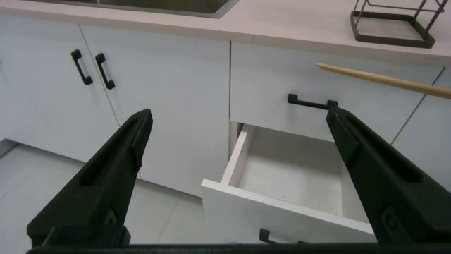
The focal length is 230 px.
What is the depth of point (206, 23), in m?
0.474
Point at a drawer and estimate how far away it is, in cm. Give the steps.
Location: (275, 73)
Edge pixels: (231, 85), (414, 107)
Apparent size = sqrt((414 - 231)^2 + (107 - 85)^2) = 184 px
True size ≈ 36.6 cm
Depth = focal length * true size / apparent size = 230 * 36.6 / 184 = 45.8 cm
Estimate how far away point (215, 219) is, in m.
0.533
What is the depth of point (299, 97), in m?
0.498
